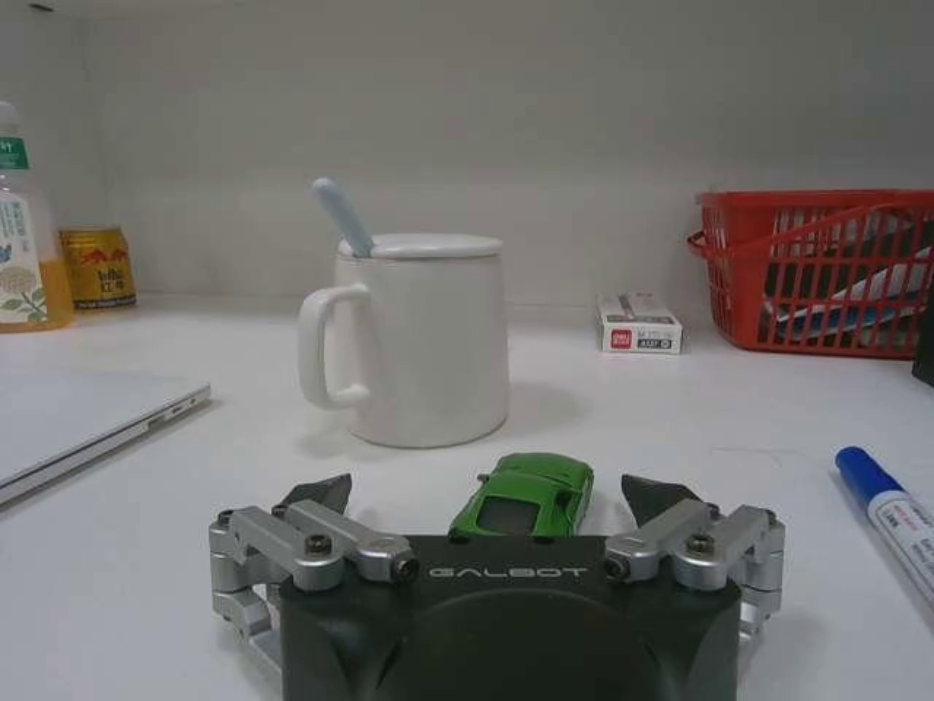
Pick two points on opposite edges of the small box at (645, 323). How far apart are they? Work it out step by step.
Actual span ≈ 5.8 cm
Edge pixels: (600, 323), (680, 323)
Span in pixels = 680 − 600 = 80 px
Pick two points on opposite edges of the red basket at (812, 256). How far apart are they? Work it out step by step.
Actual span ≈ 11.6 cm
Edge pixels: (812, 192), (812, 354)
Span in pixels = 354 − 192 = 162 px
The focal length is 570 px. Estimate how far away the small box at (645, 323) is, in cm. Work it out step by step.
Distance = focal length × actual span ÷ span in pixels = 570 × 5.8 ÷ 80 = 41.3 cm
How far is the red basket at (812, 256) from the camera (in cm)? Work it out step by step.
Distance = focal length × actual span ÷ span in pixels = 570 × 11.6 ÷ 162 = 40.8 cm
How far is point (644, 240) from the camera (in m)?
0.576
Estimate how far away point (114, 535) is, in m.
0.208
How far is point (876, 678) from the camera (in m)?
0.142
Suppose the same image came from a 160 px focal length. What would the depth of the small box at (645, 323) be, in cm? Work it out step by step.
Distance = focal length × actual span ÷ span in pixels = 160 × 5.8 ÷ 80 = 11.6 cm
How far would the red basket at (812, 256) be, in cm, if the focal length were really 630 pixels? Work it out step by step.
Distance = focal length × actual span ÷ span in pixels = 630 × 11.6 ÷ 162 = 45.1 cm
